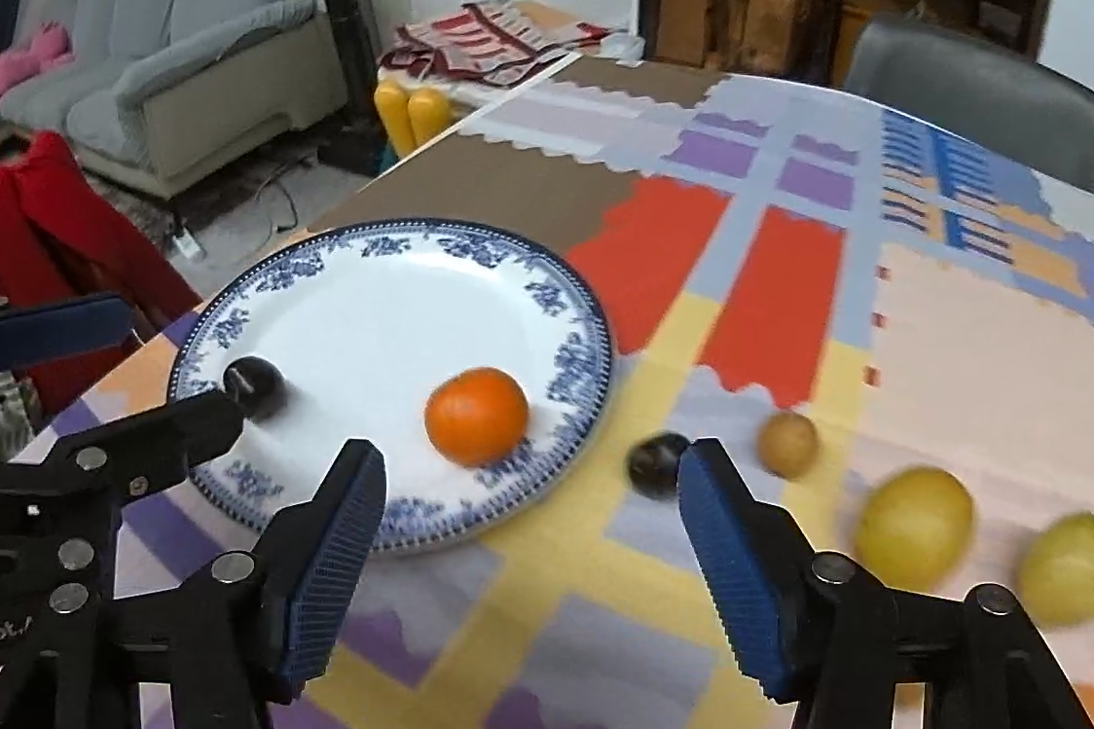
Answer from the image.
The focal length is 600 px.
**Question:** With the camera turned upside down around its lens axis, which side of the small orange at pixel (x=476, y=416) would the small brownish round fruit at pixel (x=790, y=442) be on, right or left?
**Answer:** left

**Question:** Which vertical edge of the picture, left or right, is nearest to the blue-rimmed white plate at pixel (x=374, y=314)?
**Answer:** left

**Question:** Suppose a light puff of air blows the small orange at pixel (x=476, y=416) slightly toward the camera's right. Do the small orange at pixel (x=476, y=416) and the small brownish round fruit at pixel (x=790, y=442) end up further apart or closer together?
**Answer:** closer together

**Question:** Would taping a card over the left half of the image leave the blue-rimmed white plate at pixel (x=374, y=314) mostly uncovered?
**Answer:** no

